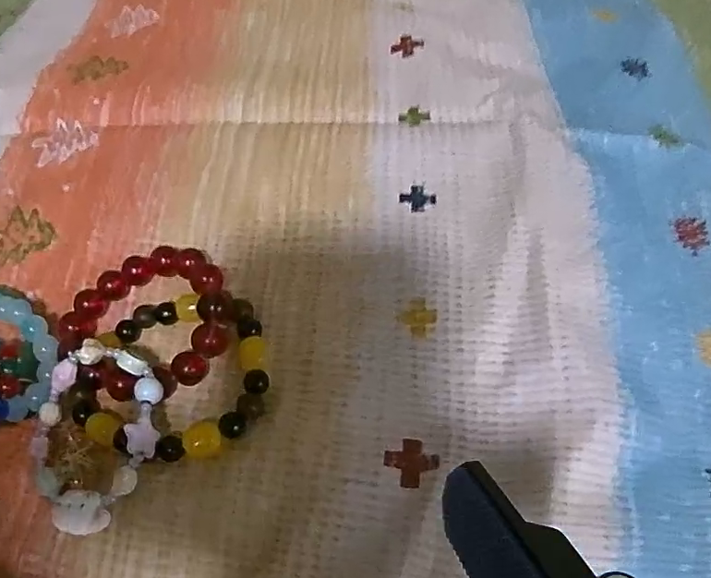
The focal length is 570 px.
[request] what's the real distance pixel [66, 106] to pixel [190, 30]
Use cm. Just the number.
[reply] 9.8
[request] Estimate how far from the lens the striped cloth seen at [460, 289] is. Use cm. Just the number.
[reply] 22.7
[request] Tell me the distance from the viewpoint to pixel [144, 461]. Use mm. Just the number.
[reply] 187
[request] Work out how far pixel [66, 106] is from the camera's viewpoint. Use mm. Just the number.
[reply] 298
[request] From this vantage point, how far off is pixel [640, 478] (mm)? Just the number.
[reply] 185
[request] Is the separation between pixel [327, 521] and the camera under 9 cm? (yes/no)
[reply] No
